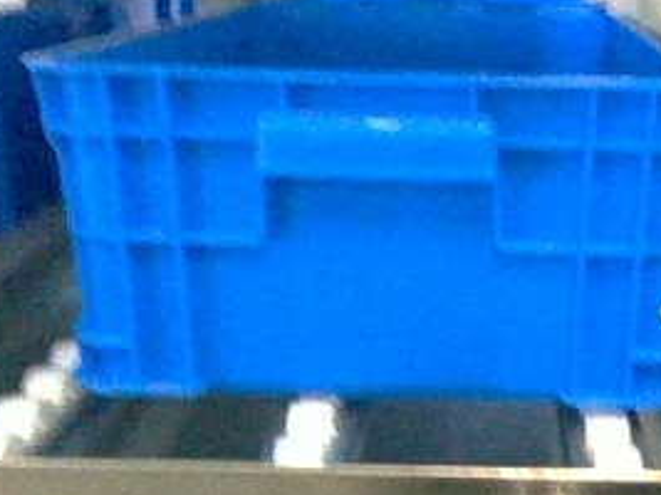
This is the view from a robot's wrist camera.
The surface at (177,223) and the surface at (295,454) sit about 0.119 metres from each other.
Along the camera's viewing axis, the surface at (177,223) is 0.476 metres out.
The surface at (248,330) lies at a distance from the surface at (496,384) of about 0.124 metres.
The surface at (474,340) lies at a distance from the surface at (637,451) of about 0.098 metres.
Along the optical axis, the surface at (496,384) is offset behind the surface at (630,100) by 0.064 metres.
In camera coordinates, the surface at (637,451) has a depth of 0.471 metres.
